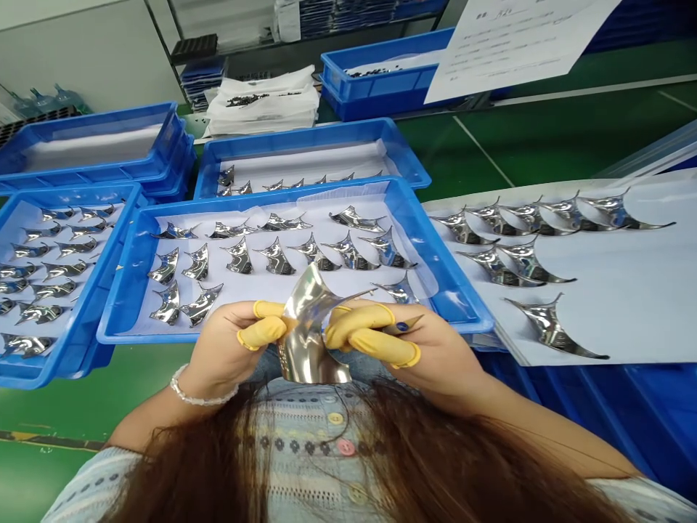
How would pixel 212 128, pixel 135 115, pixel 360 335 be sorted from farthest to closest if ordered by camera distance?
pixel 212 128, pixel 135 115, pixel 360 335

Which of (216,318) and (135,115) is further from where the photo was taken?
(135,115)

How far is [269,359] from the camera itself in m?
0.489

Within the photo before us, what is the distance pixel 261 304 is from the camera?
0.552ft

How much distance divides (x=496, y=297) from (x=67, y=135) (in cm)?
128.9

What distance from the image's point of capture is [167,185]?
0.482 meters

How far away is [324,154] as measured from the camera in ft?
2.454

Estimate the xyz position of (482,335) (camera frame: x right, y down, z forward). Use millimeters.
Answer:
(204, 166, 510)

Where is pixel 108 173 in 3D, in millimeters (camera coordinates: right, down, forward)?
(-559, -296, 381)

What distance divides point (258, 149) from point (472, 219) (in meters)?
0.625

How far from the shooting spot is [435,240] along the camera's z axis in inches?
17.57

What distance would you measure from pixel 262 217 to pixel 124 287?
1.118 ft

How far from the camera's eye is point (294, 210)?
1.633ft

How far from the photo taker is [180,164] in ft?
1.786

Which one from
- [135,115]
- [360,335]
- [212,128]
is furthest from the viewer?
[212,128]

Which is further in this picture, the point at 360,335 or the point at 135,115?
the point at 135,115

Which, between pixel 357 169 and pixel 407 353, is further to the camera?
pixel 357 169

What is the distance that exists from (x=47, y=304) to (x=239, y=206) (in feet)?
1.696

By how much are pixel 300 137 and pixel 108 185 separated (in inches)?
23.38

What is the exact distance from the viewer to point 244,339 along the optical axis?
0.485 feet

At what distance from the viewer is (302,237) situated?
46.4 cm

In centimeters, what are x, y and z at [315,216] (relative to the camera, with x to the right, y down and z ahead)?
(-6.7, -12.7, 49.9)

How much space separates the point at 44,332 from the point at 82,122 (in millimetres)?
848
